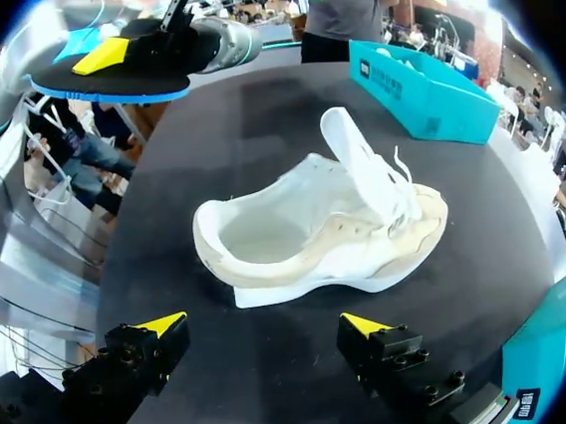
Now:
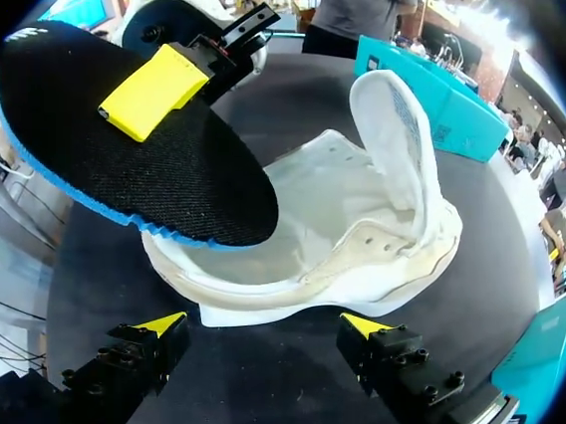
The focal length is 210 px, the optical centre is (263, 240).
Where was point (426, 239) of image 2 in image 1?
[394, 221]
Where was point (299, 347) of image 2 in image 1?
[313, 320]
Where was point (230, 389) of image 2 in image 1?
[260, 358]
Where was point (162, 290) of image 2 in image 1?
[204, 284]
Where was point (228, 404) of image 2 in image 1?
[258, 371]
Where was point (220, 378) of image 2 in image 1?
[252, 349]
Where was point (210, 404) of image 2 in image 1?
[244, 373]
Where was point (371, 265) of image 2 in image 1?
[348, 244]
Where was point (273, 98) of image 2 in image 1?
[279, 114]
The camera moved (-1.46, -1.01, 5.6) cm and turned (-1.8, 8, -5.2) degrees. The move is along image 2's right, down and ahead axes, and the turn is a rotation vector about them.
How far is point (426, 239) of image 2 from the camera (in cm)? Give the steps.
Same point in image 1: (394, 221)
Lens distortion: too large to triangulate
Depth ≈ 9.8 cm
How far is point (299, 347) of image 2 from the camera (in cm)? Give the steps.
Same point in image 1: (313, 320)
Lens distortion: too large to triangulate
Depth ≈ 16.4 cm
